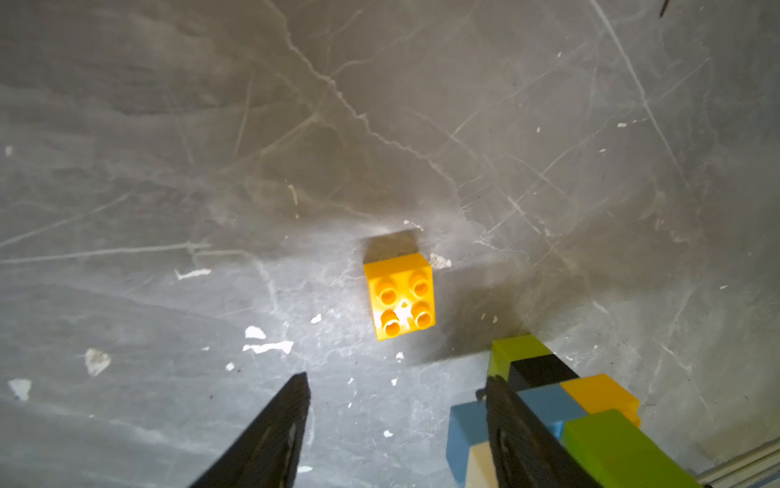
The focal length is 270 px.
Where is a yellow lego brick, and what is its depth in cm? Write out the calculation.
Pixel: (399, 278)
Edge pixels: (370, 302), (433, 290)
Size in pixels = sqrt((433 - 370)^2 + (302 - 290)^2) = 64 px
Real size: about 3.0 cm
Depth = focal length * real size / size in pixels = 270 * 3.0 / 64 = 12.7 cm
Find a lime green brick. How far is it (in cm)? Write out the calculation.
Pixel: (518, 348)
Edge pixels: (489, 367), (536, 339)
Size in pixels = sqrt((536 - 489)^2 + (367 - 339)^2) = 55 px
Real size: about 3.6 cm
Depth = focal length * real size / size in pixels = 270 * 3.6 / 55 = 17.7 cm
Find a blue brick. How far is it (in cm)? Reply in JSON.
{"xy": [548, 400], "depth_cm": 13.6}
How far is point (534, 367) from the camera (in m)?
0.159
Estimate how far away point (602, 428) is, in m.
0.121
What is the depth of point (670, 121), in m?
0.168
